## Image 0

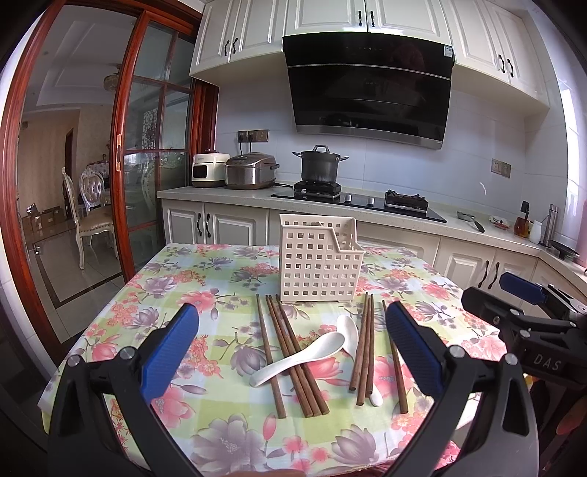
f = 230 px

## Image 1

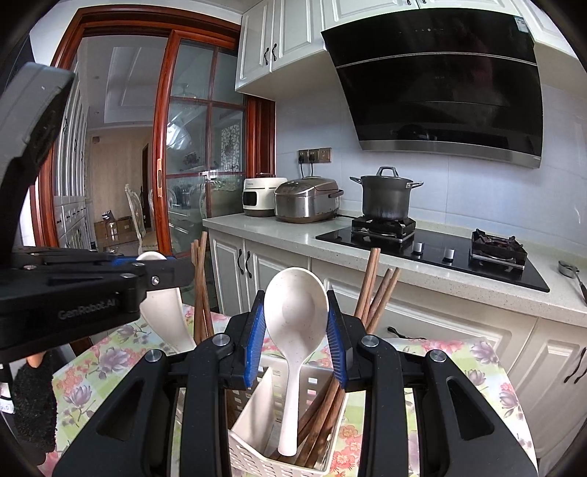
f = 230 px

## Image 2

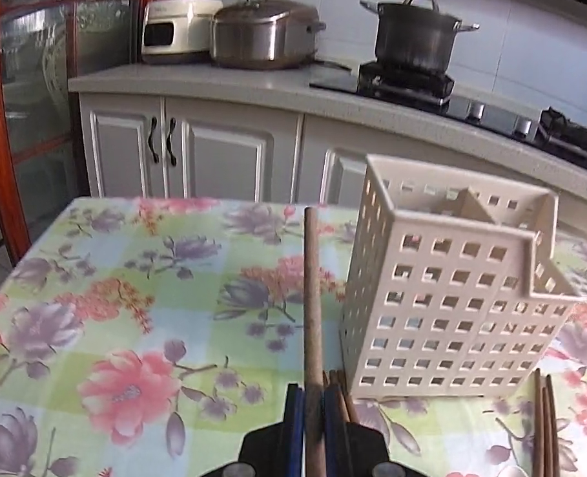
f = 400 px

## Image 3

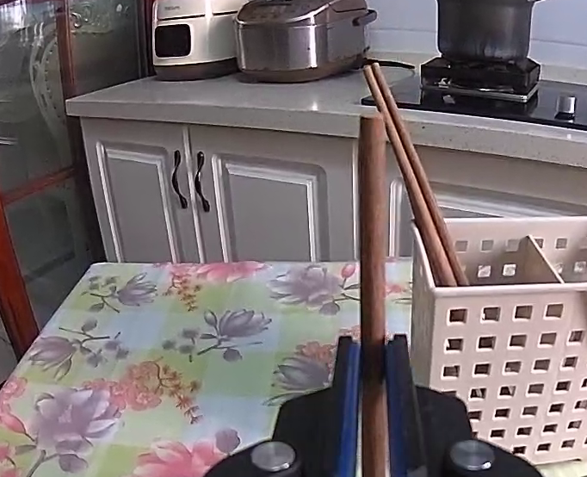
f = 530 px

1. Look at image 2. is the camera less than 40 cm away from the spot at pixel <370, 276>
Yes
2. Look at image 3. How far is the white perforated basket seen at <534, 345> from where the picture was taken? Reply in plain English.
The white perforated basket seen at <534, 345> appears at a camera distance of 25.3 cm.
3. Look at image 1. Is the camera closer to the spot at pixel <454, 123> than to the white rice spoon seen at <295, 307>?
No
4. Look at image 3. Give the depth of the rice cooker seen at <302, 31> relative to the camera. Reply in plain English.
The camera is separated from the rice cooker seen at <302, 31> by 108.6 cm.
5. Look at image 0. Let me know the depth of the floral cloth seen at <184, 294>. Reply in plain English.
The depth of the floral cloth seen at <184, 294> is 40.2 cm.
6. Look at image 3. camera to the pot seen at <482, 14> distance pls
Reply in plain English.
The picture puts the pot seen at <482, 14> at a depth of 87.2 cm.
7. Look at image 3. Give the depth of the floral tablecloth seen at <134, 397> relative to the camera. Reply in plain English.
The floral tablecloth seen at <134, 397> appears at a camera distance of 40.1 cm.
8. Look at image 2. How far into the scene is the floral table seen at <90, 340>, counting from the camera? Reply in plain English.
In camera coordinates, the floral table seen at <90, 340> has a depth of 28.9 cm.
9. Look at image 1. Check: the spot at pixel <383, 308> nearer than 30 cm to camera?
Yes
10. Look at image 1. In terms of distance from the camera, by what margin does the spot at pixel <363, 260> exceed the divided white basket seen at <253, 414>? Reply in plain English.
The spot at pixel <363, 260> sits deeper in the scene than the divided white basket seen at <253, 414>, by 45.6 cm.
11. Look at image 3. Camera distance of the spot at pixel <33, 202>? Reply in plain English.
The distance from the camera to the spot at pixel <33, 202> comes out to 138.9 cm.
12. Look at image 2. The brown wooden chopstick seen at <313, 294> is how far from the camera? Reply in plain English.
The range from the camera to the brown wooden chopstick seen at <313, 294> is 16.4 cm.
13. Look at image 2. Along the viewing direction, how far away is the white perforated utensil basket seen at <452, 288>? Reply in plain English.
The picture puts the white perforated utensil basket seen at <452, 288> at a depth of 20.8 cm.
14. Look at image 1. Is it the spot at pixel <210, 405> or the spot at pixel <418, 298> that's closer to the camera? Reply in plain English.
The spot at pixel <210, 405> and the spot at pixel <418, 298> differ in depth, and the closer of them is the spot at pixel <210, 405>.
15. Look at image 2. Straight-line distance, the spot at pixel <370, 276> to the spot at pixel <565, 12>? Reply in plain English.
A string stretched from the spot at pixel <370, 276> to the spot at pixel <565, 12> would measure 114.1 cm.
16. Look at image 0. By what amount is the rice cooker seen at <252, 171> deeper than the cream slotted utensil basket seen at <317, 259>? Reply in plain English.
Along the optical axis, the rice cooker seen at <252, 171> lies beyond the cream slotted utensil basket seen at <317, 259> by 84.6 cm.
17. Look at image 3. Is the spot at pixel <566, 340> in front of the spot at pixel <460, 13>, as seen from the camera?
Yes
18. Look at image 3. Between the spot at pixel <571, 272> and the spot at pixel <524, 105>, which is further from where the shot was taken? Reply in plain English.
Of the spot at pixel <524, 105> and the spot at pixel <571, 272>, the more distant from the viewpoint is the spot at pixel <524, 105>.
